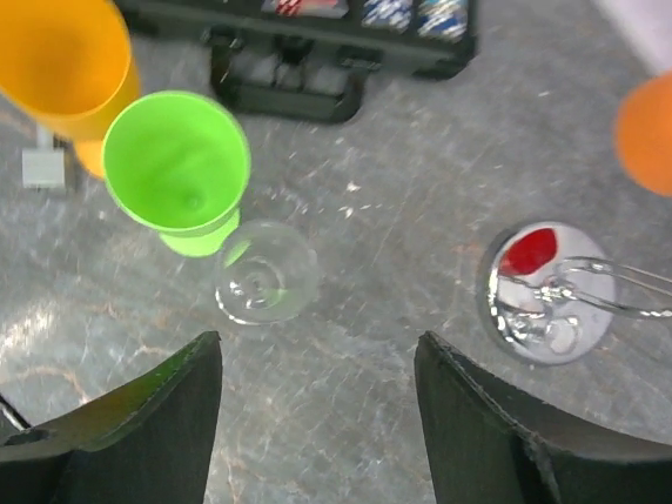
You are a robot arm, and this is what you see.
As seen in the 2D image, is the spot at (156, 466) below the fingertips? yes
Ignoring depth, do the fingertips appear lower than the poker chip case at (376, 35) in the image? yes
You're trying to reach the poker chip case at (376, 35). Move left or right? right
